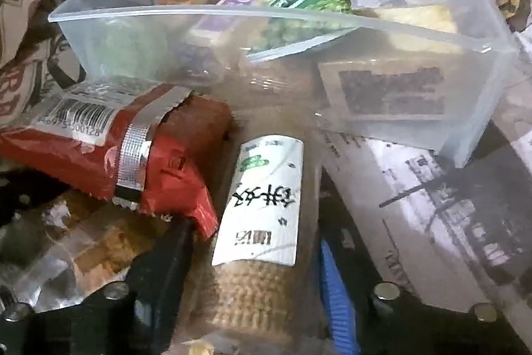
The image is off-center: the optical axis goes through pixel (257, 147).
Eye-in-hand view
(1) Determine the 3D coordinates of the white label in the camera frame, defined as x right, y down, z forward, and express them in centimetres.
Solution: (0.4, 1.7, 10.7)
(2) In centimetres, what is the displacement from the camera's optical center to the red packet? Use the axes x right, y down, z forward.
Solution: (-4.4, 0.0, 11.7)
